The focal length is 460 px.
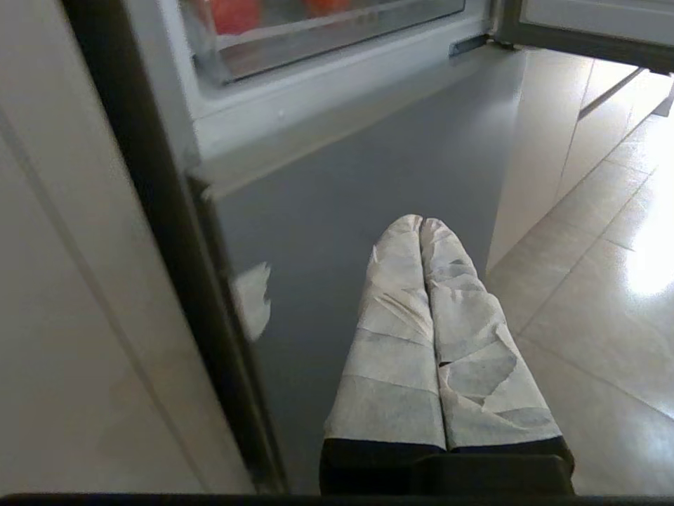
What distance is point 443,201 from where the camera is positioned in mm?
742

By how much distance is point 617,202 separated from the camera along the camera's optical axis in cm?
173.7

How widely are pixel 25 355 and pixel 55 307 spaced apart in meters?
0.052

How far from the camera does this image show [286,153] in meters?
0.474

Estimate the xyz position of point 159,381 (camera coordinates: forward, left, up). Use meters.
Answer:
(0.598, 0.223, -0.163)

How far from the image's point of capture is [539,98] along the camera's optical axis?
1.079 metres

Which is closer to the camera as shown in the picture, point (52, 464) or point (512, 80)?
point (52, 464)

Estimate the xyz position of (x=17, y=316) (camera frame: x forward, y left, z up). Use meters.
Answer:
(0.434, 0.285, -0.057)

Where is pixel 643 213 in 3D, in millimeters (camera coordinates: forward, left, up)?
(1672, -1200, 156)

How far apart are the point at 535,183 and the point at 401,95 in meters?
0.920

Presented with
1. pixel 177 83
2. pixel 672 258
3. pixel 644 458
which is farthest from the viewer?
pixel 672 258

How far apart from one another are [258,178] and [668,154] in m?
2.271

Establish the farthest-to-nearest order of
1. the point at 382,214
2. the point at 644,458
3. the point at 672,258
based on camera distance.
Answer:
the point at 672,258 > the point at 644,458 > the point at 382,214

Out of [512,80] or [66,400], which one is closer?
[66,400]

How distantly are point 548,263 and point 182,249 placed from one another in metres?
1.333

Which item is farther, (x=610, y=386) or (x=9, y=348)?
(x=610, y=386)

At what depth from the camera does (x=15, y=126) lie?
0.369m

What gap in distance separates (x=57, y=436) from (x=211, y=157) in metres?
0.350

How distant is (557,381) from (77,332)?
1.116 metres

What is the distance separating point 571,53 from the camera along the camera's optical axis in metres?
0.642

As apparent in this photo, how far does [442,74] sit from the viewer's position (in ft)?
2.082

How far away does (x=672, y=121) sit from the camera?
2.215 metres

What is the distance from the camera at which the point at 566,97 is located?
1.209 meters
